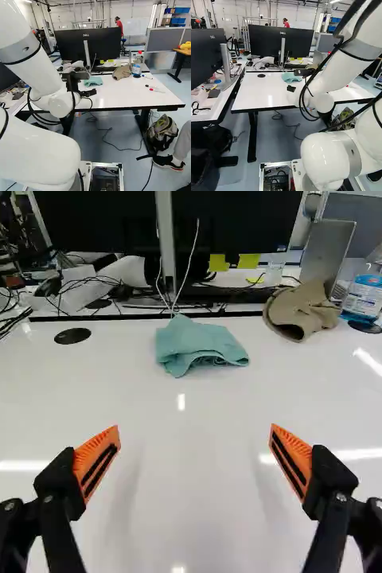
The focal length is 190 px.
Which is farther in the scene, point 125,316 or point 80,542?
point 125,316

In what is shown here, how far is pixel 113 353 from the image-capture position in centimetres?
44.7

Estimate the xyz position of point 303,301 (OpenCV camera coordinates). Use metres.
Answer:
(0.366, -0.262, 0.620)

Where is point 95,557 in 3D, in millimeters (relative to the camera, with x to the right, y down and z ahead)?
(-90, 167, 170)

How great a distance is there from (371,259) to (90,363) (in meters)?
0.768

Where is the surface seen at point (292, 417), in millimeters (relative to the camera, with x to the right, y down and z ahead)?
(163, 57, 301)

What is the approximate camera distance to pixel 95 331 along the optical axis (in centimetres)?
53.3

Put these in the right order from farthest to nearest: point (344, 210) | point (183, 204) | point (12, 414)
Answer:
point (344, 210), point (183, 204), point (12, 414)

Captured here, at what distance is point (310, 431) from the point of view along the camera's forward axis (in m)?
0.280

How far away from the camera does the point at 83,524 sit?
7.51 inches

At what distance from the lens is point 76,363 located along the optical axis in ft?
1.352

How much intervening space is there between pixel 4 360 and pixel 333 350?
761mm

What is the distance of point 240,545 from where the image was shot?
178 millimetres

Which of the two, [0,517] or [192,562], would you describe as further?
[192,562]

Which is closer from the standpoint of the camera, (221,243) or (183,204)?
(183,204)

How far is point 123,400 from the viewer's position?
329 mm

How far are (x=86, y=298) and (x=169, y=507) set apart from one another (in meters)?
0.670

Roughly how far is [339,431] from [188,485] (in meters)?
0.239

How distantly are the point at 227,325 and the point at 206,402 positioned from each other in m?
0.317

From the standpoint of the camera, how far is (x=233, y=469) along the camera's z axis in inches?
9.30

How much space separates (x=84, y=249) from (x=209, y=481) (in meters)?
0.613

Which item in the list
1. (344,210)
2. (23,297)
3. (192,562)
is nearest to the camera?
(192,562)

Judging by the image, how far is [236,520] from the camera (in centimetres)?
19.5
